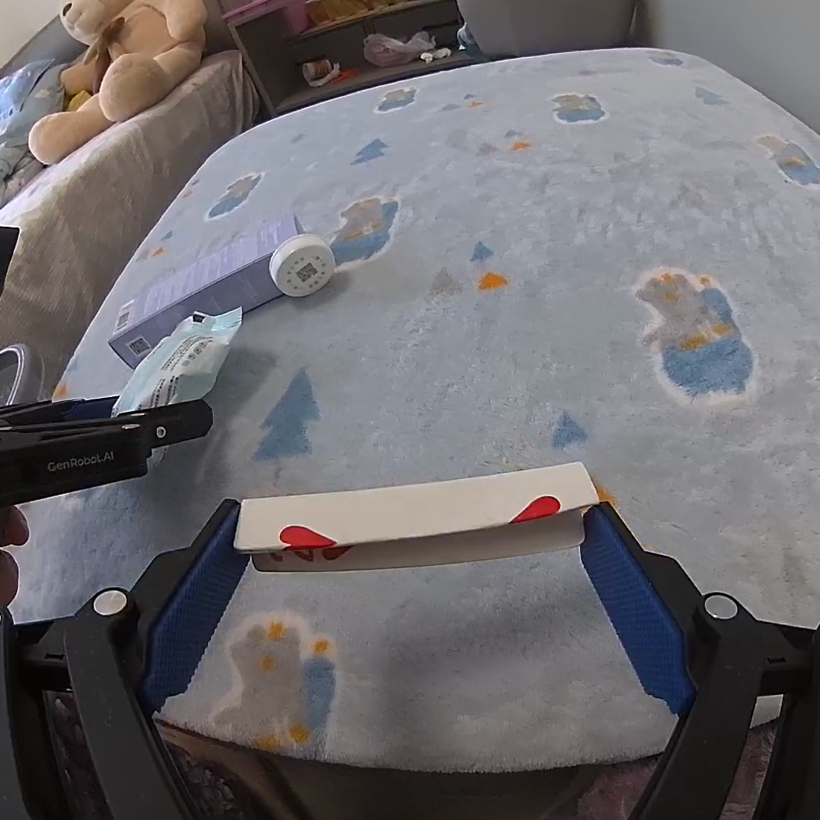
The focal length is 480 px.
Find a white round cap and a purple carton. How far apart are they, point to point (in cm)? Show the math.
White round cap: pixel (300, 266), depth ≈ 27.1 cm
Purple carton: pixel (230, 277), depth ≈ 27.7 cm
Difference in the image plane ≈ 4.7 cm
Depth difference = 27.7 − 27.1 = 0.6 cm
Distance = √(difference in the image plane² + depth difference²) = √(4.7² + 0.6²) = 4.7 cm
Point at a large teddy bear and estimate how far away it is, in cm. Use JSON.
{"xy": [140, 26], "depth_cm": 109.1}
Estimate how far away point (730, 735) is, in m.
0.039
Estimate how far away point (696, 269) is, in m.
0.221
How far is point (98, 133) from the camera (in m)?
1.101
